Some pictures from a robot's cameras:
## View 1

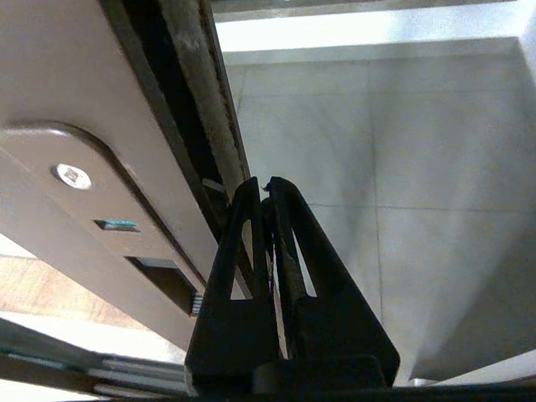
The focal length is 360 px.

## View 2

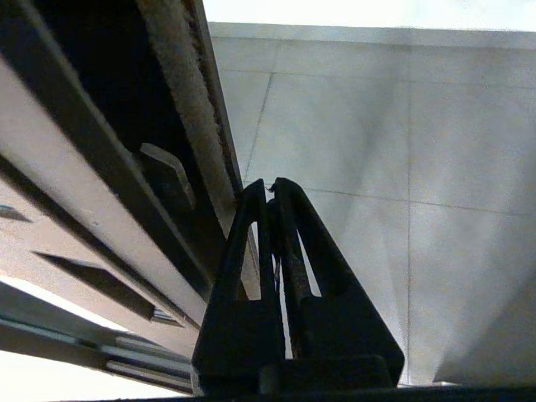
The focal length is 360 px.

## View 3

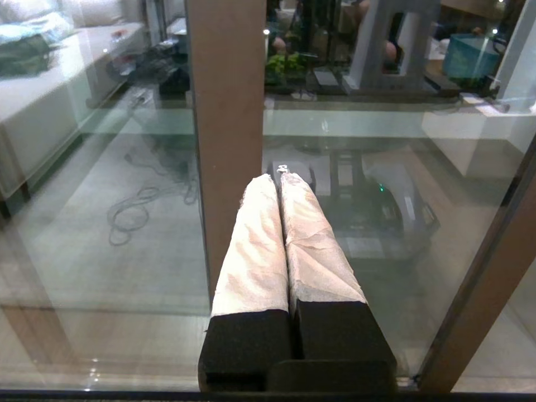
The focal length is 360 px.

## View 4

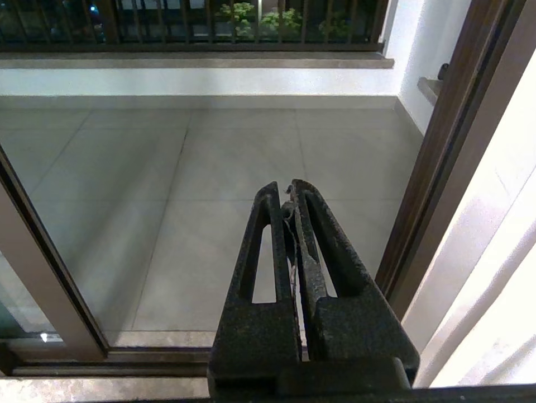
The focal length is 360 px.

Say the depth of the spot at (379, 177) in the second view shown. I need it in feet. Close to 4.7 feet.
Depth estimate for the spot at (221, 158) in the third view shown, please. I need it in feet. Roughly 1.5 feet.
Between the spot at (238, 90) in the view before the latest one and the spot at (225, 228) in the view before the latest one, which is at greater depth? That's the spot at (225, 228) in the view before the latest one.
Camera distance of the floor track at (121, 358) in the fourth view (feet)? That's 3.3 feet.
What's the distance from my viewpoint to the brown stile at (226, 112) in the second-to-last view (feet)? I'd estimate 1.4 feet.
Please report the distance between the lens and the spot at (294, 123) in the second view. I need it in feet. I'd say 5.2 feet.
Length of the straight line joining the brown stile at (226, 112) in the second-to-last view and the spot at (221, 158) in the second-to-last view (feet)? Best guess: 0.2 feet.
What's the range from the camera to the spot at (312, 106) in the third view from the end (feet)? It's about 5.3 feet away.
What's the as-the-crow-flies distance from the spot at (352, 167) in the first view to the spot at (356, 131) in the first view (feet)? Roughly 0.6 feet.
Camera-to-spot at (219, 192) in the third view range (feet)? Depth: 1.6 feet.
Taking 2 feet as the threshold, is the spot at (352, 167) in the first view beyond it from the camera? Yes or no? yes
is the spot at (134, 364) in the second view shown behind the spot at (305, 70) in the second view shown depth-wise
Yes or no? no
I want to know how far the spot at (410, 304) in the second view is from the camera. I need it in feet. I'd estimate 4.0 feet.
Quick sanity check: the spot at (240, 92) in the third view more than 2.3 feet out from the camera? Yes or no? no
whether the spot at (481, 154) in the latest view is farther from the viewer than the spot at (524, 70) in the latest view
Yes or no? yes
